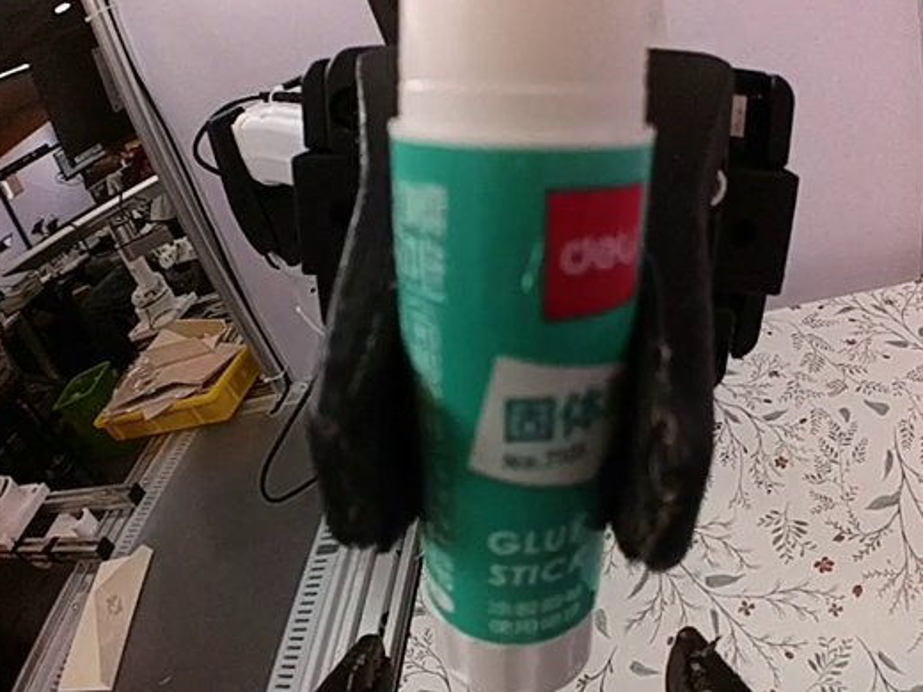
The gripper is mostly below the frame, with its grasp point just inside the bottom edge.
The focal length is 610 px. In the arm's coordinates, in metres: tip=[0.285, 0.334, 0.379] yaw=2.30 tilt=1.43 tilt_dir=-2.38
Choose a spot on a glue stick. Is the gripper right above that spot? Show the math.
Glue stick: at (522, 139)
Spot straight below the gripper: (526, 659)
Offset right in the image: about 0.021 m
Offset up in the image: about -0.011 m, after correcting for the viewing angle (in raw pixels, the point is above the landing spot)
Image right, in the arm's axes = (cos(yaw), sin(yaw)) = (cos(2.30), sin(2.30)) = (-0.666, 0.746)
Image up, in the arm's axes = (-sin(yaw), cos(yaw)) = (-0.746, -0.666)
Move = offset right * image right + offset up * image up = 0.021 * (-0.666, 0.746) + (-0.011) * (-0.746, -0.666) = (-0.006, 0.023) m
Goal = tip + move = (0.285, 0.334) + (-0.006, 0.023) = (0.279, 0.357) m
Length of the move = sqrt((-0.006)^2 + 0.023^2) = 0.024 m
Lined up (within 0.02 m)? 0.024 >= 0.02, so no
